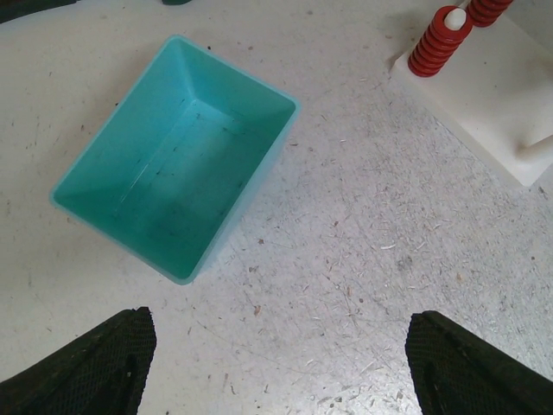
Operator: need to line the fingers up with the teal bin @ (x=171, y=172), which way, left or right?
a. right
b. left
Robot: b
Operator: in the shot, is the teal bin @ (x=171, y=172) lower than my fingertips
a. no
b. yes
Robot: a
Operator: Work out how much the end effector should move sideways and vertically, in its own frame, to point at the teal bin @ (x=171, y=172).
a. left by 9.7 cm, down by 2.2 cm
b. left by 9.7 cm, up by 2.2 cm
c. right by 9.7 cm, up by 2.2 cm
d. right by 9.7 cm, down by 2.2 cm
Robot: a
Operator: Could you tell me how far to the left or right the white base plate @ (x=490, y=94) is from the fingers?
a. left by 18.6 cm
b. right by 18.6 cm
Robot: b
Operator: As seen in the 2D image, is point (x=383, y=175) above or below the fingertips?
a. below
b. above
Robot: b
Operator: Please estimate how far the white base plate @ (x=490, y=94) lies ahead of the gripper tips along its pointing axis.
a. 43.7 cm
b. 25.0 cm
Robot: b
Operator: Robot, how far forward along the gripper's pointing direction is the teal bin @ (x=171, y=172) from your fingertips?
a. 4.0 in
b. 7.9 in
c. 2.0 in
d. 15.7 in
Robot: b
